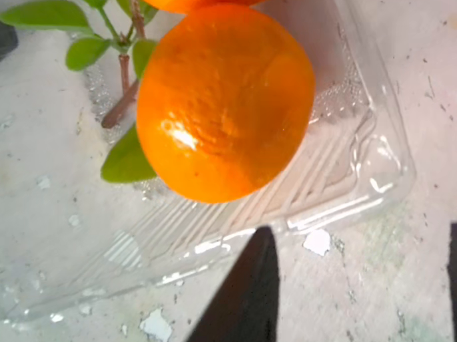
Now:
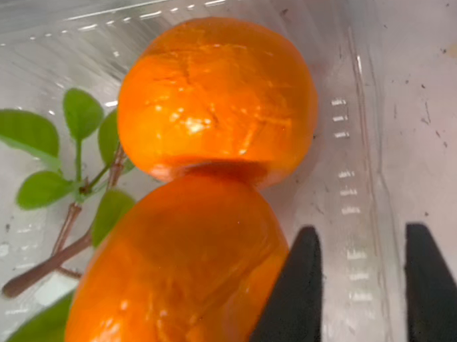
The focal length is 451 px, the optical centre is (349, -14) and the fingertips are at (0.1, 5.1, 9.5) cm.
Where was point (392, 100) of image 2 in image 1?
[393, 76]
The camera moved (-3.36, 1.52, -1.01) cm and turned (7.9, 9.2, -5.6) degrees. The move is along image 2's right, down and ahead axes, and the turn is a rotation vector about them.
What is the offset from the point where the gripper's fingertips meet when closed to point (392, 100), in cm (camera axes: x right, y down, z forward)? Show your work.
In image 1: (393, 76)
Lens distortion: small
With the camera's turn undone = (393, 76) rotated by (-7.9, -9.2, 5.6) degrees = (308, 143)
Disparity in x = 308 - 392 = -84 px
Pixels from centre = 308 - 349 = -41 px
Depth = (focal length * move right - pixels from centre * move ahead) / disparity = (451 * (-3.36) - (-41) * (-1.01)) / (-84) = (-1515.36 - 41.41) / (-84) = -1556.77 / (-84) = 18.5 cm
Right of the camera: about 1.7 cm
Down from the camera: about 4.4 cm
From the fingertips = (right, down, depth) - fingertips = (1.7, 4.4, 18.5) - (0.1, 5.1, 9.5) = (1.6, -0.7, 9.0) cm
Would closing now pinch that exact spot? no
